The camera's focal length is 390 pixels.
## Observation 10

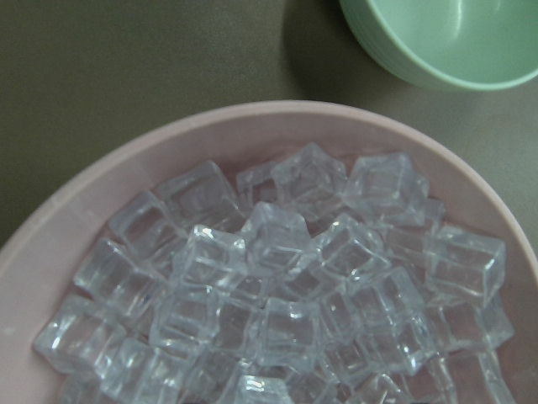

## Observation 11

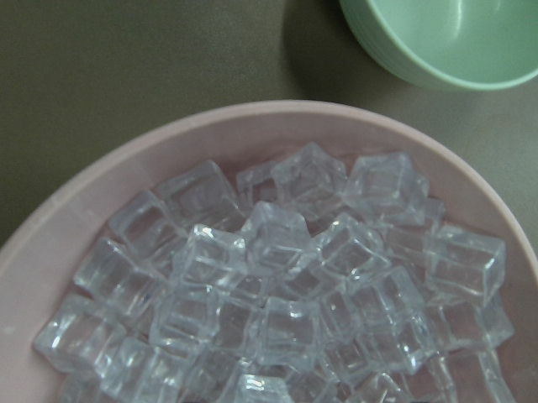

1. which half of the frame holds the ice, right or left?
left
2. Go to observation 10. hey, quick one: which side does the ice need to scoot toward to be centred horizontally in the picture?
right
